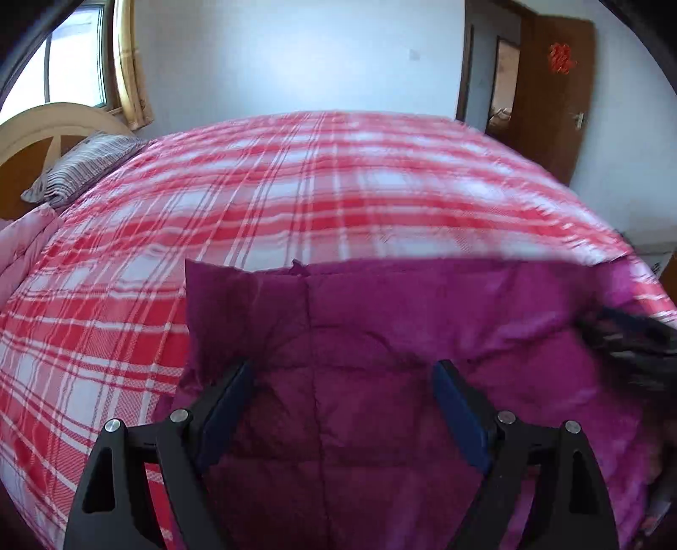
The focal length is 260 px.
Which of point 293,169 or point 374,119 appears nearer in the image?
point 293,169

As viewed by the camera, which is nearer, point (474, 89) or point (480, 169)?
point (480, 169)

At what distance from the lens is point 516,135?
183.4 centimetres

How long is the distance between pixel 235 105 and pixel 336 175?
1.858m

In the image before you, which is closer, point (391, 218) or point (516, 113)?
point (391, 218)

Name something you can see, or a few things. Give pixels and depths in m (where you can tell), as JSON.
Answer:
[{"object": "pillow", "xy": [80, 169]}, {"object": "quilted jacket", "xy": [381, 338], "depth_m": 0.157}, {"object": "headboard", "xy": [34, 127]}, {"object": "bed", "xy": [296, 190], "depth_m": 0.354}]

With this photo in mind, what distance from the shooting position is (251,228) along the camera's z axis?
11.38 inches

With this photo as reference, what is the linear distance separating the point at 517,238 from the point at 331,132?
22.14 inches

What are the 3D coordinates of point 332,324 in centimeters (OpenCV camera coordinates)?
(-0.5, 2.1, 15.9)

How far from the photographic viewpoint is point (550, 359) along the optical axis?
5.64 inches

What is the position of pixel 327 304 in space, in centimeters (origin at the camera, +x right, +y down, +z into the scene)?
(-0.8, 0.9, 16.3)

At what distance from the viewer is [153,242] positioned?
27.5 cm

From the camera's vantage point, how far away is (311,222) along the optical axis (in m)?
0.293

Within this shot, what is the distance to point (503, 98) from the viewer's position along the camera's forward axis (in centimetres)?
252.8

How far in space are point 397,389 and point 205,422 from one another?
0.108 meters

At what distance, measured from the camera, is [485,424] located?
6.6 centimetres

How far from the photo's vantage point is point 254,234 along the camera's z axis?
0.280m

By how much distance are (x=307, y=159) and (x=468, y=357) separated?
17.33 inches
